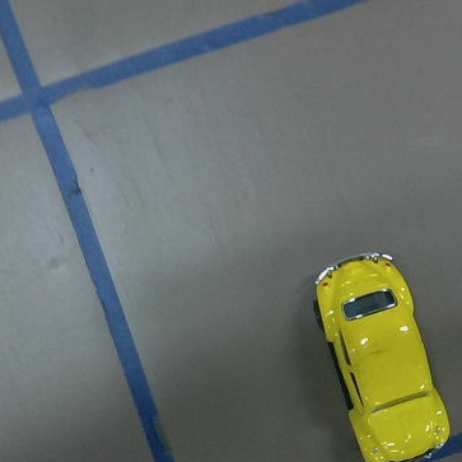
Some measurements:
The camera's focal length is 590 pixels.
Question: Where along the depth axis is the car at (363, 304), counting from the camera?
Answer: 276mm

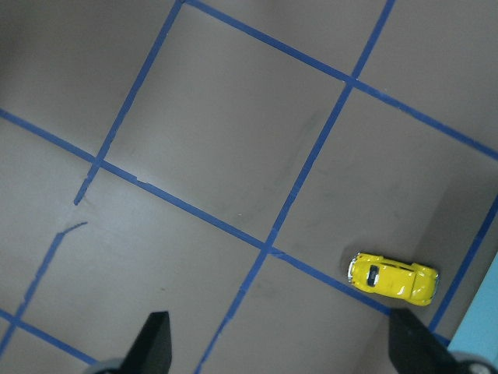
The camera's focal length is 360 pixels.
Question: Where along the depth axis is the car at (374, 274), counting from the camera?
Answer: 439mm

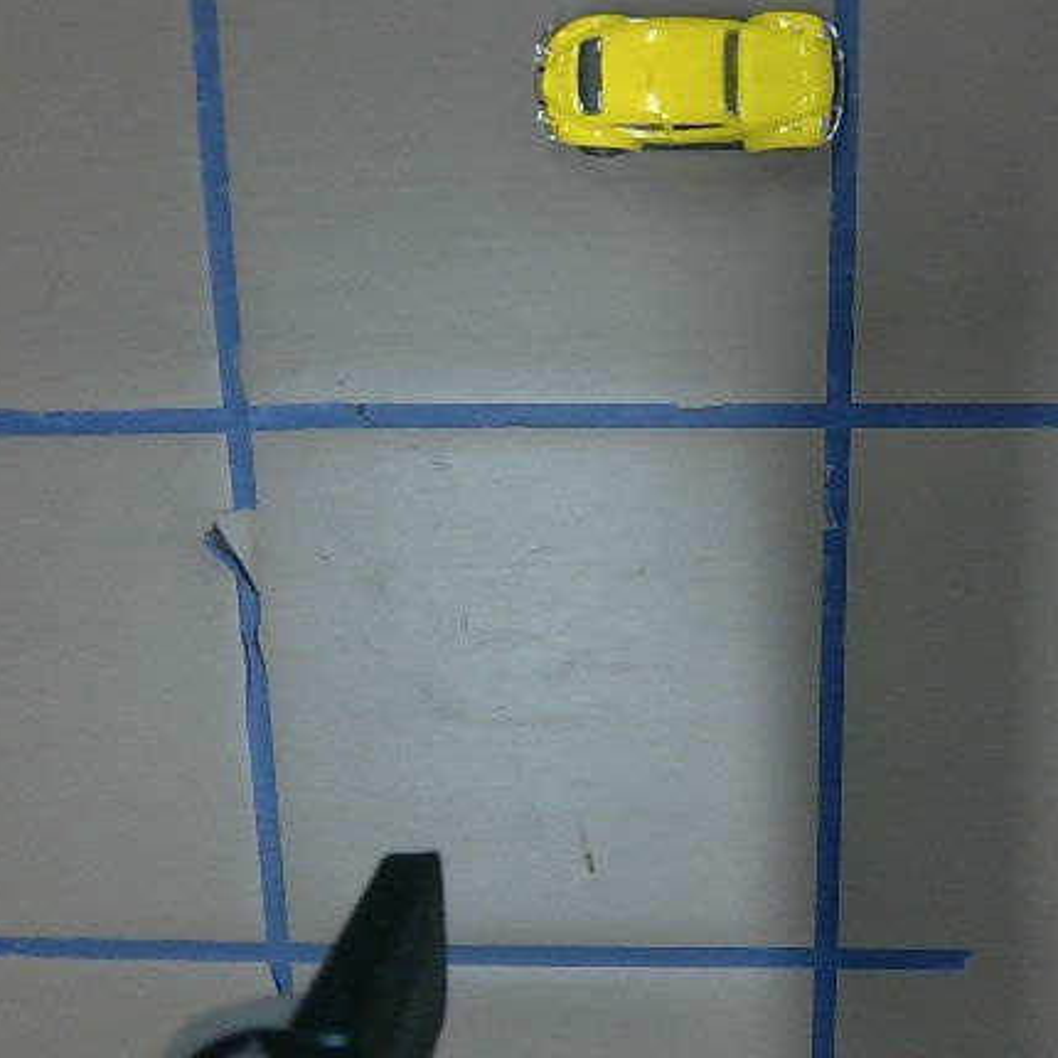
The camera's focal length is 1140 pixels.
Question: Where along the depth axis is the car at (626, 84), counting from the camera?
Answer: 406mm

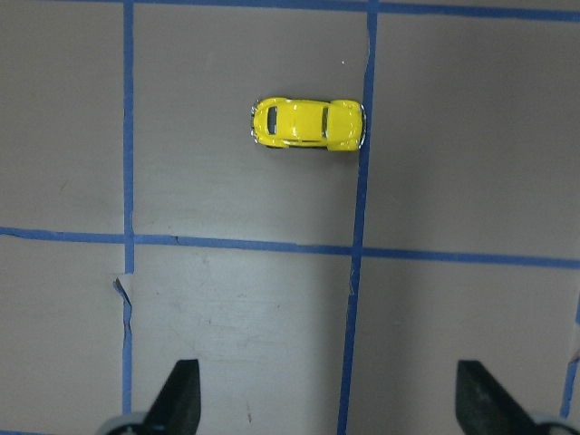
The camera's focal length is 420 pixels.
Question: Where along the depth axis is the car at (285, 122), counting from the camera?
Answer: 397mm

